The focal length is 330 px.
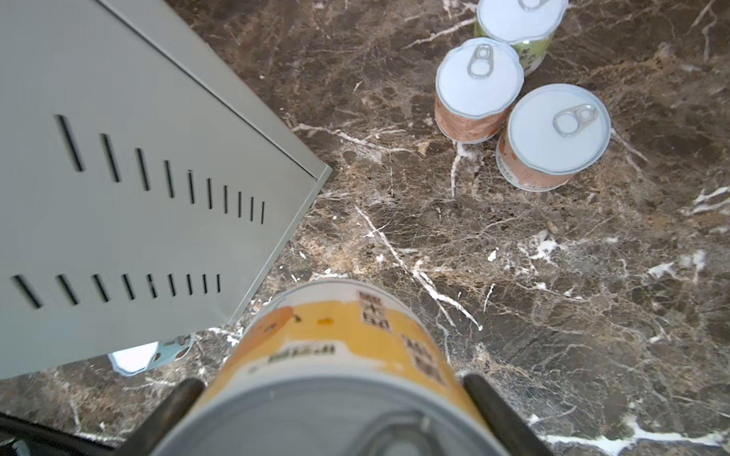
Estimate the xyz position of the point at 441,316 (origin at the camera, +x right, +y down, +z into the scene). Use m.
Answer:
(0.075, 0.083, 0.352)

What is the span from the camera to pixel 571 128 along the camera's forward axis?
292 mm

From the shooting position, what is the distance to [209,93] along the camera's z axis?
183 mm

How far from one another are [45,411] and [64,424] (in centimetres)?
3.9

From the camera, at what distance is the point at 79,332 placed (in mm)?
196

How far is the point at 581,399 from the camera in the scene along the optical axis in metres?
0.33

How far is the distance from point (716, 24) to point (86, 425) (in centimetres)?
82.3

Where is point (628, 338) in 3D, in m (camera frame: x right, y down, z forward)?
(0.229, 0.089, 0.323)

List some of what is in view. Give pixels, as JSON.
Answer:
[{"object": "orange-labelled can", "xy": [335, 374]}]

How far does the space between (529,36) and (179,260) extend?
1.153ft

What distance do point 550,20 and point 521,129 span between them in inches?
3.89

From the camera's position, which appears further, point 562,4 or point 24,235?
point 562,4

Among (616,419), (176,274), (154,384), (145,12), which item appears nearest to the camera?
(145,12)

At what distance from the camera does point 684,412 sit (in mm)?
311

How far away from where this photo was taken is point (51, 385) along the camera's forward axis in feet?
1.44

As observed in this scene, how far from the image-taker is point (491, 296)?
0.35 m

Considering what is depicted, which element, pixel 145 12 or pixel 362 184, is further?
pixel 362 184

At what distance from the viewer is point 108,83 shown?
5.23 inches
